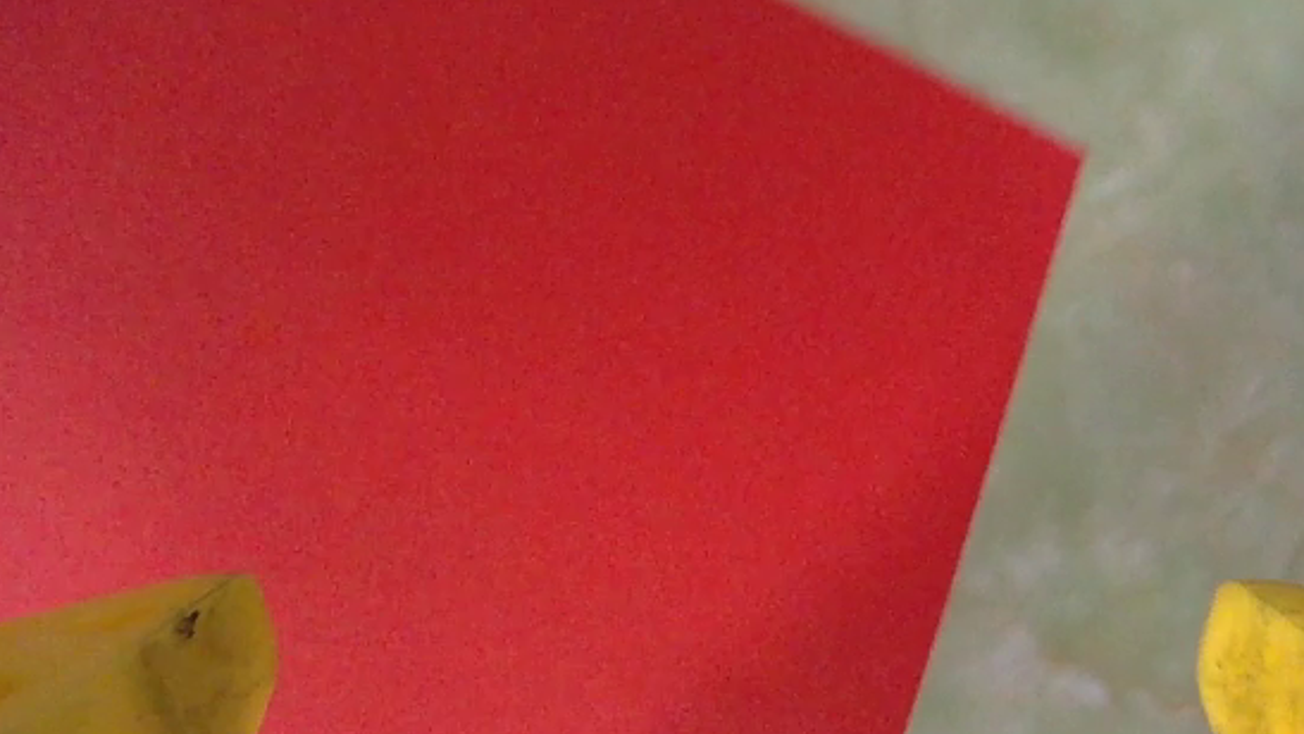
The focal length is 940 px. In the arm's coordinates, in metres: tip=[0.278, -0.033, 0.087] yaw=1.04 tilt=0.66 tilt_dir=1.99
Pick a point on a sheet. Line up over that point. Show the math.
Sheet: pixel (485, 322)
Going straight down, the gripper lands at: (563, 450)
Offset right in the image ~ -0.014 m
Offset up in the image ~ 0.022 m
Image right, in the arm's axes = (cos(yaw), sin(yaw)) = (cos(1.04), sin(1.04)) = (0.506, 0.862)
Image up, in the arm's axes = (-sin(yaw), cos(yaw)) = (-0.862, 0.506)
Move = offset right * image right + offset up * image up = -0.014 * (0.506, 0.862) + 0.022 * (-0.862, 0.506) = (-0.026, -0.001) m
Target = tip + move = (0.278, -0.033) + (-0.026, -0.001) = (0.252, -0.034) m
Distance to move = sqrt((-0.026)**2 + (-0.001)**2) = 0.026 m
Lined up already (within 0.02 m)? 0.026 >= 0.02, so no
